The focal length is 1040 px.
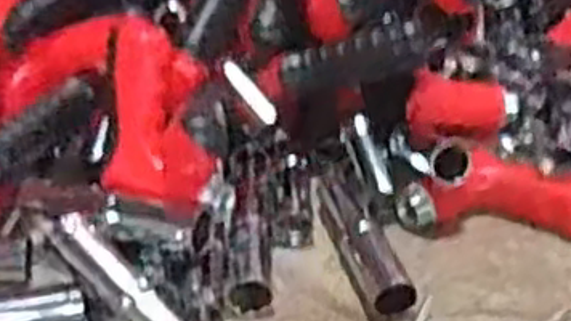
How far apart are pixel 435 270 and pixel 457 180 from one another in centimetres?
6.1

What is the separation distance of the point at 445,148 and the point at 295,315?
14.9 centimetres

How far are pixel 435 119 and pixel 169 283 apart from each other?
222 millimetres

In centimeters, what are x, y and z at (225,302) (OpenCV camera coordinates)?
(-3.6, 8.5, 62.3)

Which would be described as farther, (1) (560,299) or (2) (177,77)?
(2) (177,77)

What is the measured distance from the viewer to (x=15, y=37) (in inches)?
28.14

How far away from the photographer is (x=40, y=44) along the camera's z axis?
2.392 feet

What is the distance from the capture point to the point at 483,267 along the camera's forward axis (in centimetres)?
66.9

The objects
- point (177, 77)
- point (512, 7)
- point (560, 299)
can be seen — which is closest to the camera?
point (560, 299)

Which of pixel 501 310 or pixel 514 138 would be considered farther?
pixel 514 138

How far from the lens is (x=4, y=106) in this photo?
72.1cm

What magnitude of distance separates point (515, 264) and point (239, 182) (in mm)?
193

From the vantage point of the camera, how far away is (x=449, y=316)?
2.080 ft

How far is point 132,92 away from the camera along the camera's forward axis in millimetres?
680

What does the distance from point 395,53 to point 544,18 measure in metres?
0.17

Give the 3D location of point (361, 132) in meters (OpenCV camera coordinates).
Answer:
(0.053, -0.020, 0.727)

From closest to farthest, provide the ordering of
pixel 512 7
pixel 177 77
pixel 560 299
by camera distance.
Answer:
1. pixel 560 299
2. pixel 177 77
3. pixel 512 7

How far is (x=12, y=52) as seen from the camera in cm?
71.8

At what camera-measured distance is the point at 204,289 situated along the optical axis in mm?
625

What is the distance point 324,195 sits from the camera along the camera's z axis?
0.71 m

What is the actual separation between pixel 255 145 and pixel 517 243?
194 millimetres

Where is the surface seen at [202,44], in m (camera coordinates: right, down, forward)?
(-0.056, -0.079, 0.717)

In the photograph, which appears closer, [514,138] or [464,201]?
[464,201]
